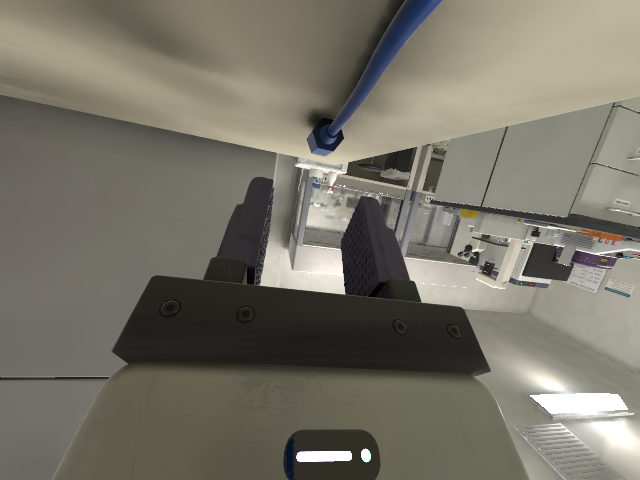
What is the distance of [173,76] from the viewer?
0.087 metres

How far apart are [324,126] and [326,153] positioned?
1.7 centimetres

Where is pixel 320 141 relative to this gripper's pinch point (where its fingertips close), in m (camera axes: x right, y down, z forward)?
(0.005, -0.030, -0.025)

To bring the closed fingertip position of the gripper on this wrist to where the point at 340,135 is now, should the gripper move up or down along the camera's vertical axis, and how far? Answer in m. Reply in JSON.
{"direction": "up", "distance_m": 0.034}

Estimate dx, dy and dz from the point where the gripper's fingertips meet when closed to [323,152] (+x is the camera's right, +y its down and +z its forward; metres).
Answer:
(0.006, -0.029, -0.014)

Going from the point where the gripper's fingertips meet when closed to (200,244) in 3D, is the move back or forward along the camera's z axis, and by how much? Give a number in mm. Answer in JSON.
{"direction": "forward", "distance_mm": 174}

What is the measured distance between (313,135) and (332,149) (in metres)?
0.010

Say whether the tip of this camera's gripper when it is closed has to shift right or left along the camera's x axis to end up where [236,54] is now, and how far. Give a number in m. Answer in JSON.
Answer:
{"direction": "left", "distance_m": 0.018}

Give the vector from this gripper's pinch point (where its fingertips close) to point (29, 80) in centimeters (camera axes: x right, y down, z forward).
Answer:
(-16.5, -7.9, 0.6)

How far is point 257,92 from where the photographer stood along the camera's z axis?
0.088 meters

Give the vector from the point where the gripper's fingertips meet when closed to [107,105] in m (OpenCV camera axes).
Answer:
(-0.150, -0.084, 0.040)

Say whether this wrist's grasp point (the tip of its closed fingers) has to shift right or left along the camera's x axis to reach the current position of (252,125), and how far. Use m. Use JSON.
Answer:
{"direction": "left", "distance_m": 0.038}

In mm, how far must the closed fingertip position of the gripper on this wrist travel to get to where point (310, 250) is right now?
2848

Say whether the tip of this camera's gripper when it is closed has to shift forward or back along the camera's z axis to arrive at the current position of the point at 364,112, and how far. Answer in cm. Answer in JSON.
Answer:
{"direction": "back", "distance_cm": 4.2}

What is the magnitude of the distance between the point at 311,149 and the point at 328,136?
26 millimetres

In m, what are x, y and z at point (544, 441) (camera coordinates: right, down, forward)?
(2.035, 1.827, 2.126)

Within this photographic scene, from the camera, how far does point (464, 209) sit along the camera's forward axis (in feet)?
4.941

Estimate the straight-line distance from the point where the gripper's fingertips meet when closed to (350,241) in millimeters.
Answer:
26

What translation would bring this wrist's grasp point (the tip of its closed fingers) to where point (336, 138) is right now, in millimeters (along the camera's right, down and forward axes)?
(12, -32, -24)

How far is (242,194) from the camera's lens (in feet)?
0.980
